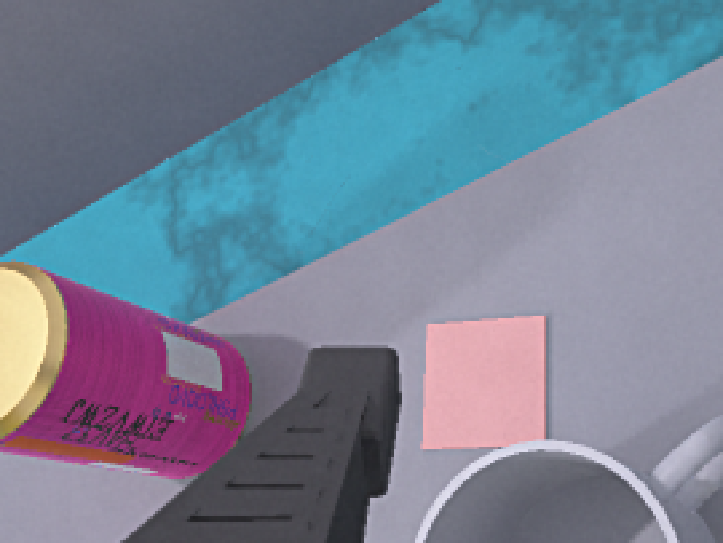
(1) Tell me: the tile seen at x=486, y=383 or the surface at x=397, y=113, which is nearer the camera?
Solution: tile seen at x=486, y=383
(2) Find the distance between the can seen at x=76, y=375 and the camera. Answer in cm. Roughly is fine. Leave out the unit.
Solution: 37
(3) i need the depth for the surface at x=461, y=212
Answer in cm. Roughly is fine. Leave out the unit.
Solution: 45
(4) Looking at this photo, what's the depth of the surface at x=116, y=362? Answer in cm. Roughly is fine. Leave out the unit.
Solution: 39
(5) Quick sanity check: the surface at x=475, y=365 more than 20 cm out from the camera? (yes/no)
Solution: Yes.
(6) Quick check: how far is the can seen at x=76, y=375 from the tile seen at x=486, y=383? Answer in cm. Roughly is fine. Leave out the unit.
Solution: 15
